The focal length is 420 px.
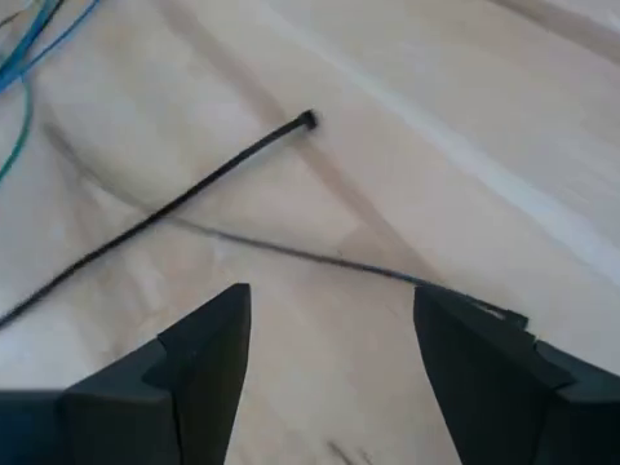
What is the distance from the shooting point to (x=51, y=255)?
22.4 cm

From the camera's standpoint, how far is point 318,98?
21.2cm

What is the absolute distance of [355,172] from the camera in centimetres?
18.8

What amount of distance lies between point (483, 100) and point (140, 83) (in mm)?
203

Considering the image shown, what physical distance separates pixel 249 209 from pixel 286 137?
0.04 metres

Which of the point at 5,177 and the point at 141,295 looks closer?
the point at 141,295

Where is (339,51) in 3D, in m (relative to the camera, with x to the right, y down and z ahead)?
(0.015, -0.096, 0.221)

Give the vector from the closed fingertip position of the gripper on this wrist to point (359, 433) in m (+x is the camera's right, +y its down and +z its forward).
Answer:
(0.009, 0.051, 0.034)

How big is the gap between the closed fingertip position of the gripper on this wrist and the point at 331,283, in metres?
0.06

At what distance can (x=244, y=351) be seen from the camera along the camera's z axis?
0.09 metres

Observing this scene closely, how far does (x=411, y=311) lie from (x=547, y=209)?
0.207 feet

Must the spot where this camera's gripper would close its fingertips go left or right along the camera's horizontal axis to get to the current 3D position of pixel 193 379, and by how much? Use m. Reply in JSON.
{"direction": "left", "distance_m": 0.025}

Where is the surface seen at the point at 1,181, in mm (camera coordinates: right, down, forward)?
(-200, -33, 264)

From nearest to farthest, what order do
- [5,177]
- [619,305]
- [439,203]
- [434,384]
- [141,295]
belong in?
[434,384] → [619,305] → [439,203] → [141,295] → [5,177]

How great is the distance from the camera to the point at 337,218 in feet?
0.59

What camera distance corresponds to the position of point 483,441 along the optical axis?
76 millimetres

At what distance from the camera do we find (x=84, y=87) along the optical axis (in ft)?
0.91

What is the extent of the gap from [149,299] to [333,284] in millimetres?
88

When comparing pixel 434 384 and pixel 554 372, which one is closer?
pixel 554 372

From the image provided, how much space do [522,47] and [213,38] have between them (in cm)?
17.4

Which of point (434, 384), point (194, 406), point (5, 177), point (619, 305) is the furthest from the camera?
point (5, 177)

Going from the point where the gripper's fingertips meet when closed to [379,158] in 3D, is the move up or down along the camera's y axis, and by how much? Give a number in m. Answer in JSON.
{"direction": "up", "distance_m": 0.051}

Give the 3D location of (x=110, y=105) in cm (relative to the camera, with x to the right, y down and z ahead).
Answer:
(-12.7, -8.1, 26.1)

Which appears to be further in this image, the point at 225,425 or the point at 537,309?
the point at 537,309

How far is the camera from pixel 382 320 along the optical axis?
0.16 metres

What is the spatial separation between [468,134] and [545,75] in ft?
0.14

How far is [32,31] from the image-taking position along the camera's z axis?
12.97 inches
